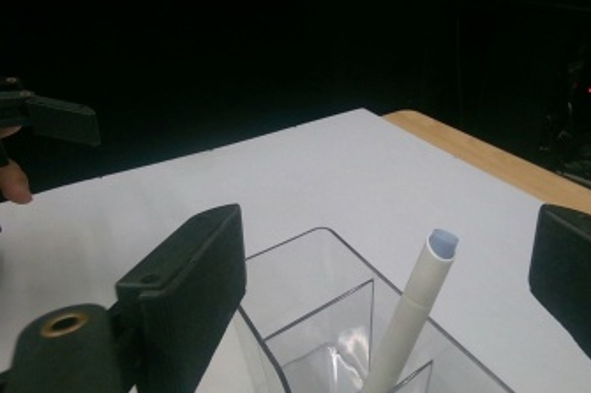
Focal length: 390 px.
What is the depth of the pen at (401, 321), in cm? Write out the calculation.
Physical size: about 1.3 cm
Opposite edges: (392, 317), (420, 330)
Size in the image = sqrt((420 - 392)^2 + (330 - 317)^2) = 31 px
Distance from the camera = focal length * physical size / size in the image = 390 * 1.3 / 31 = 16.4 cm
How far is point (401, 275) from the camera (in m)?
0.32
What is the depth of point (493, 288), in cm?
30.9
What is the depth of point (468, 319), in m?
0.28
